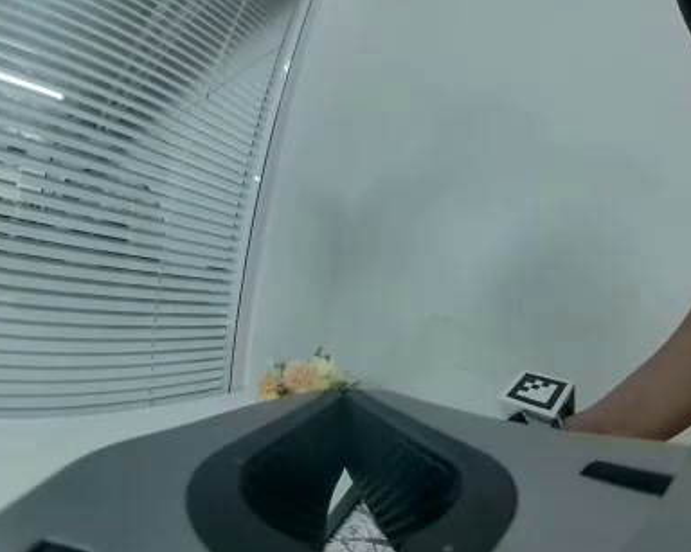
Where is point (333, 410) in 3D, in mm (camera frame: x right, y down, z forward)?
(-5, 51, 98)

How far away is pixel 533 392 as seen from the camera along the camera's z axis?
9.67 inches

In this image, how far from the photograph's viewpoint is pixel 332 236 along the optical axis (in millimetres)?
758

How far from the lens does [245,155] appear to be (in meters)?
0.524

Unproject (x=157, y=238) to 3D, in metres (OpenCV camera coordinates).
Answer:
(-0.324, -0.061, 0.412)

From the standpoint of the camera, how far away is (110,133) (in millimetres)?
315

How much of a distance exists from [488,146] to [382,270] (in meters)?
0.414

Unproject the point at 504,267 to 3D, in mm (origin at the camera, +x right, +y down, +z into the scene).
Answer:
(349, -16, 543)

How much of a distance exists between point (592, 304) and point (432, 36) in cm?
86.7

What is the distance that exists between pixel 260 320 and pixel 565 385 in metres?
0.561

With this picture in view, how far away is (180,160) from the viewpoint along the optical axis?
421mm

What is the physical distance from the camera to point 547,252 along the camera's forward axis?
19.30 inches

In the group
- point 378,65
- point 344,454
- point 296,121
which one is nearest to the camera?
point 344,454

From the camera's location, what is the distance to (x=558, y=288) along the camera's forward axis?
476mm

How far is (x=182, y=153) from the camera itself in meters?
0.420

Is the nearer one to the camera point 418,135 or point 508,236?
point 508,236

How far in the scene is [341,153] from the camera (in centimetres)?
74.0

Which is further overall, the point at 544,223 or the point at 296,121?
the point at 296,121

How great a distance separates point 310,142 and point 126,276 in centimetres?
51.1

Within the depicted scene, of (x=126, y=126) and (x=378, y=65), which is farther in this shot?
(x=378, y=65)

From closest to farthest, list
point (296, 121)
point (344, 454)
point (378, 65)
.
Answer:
point (344, 454) → point (296, 121) → point (378, 65)

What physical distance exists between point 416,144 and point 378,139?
4.99 inches

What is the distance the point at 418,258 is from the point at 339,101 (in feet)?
1.671
